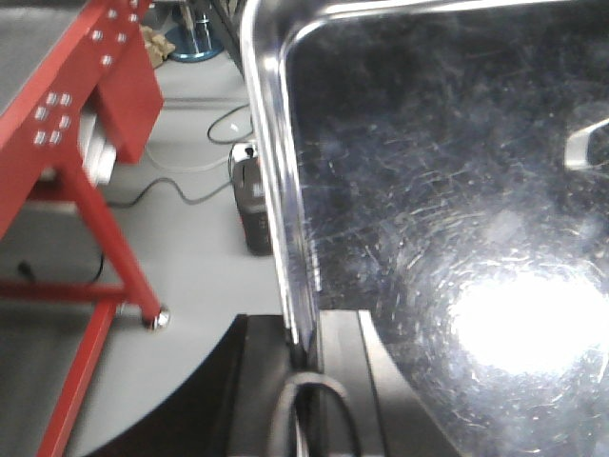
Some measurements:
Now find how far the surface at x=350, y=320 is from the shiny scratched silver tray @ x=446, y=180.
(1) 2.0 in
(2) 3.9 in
2

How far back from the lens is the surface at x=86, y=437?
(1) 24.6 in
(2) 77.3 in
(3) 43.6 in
3

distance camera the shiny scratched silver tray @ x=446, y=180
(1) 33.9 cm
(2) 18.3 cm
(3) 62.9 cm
2

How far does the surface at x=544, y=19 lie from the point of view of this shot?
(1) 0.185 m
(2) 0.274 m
1

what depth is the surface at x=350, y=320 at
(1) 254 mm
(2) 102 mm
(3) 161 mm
2

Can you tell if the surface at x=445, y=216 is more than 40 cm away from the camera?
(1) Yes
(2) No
2

